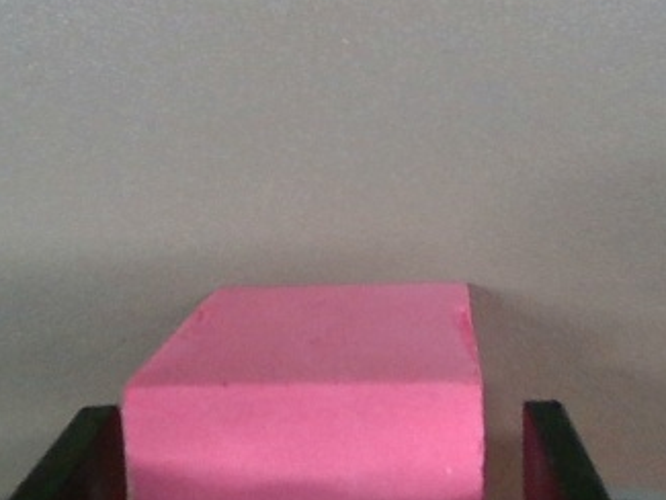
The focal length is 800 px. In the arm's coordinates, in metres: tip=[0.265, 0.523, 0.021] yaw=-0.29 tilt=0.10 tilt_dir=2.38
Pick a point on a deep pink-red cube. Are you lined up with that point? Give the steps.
Deep pink-red cube: at (308, 431)
Spot straight below the gripper: (325, 423)
Offset right in the picture ~ 0.003 m
Offset up in the picture ~ 0.014 m
Picture right, in the arm's axes = (cos(yaw), sin(yaw)) = (cos(-0.29), sin(-0.29)) = (0.958, -0.286)
Picture up, in the arm's axes = (-sin(yaw), cos(yaw)) = (0.286, 0.958)
Move = offset right * picture right + offset up * picture up = 0.003 * (0.958, -0.286) + 0.014 * (0.286, 0.958) = (0.007, 0.013) m
Goal = tip + move = (0.265, 0.523) + (0.007, 0.013) = (0.272, 0.536) m
Distance to move = sqrt(0.007**2 + 0.013**2) = 0.015 m
Lined up (within 0.02 m)? 0.015 < 0.02, so yes
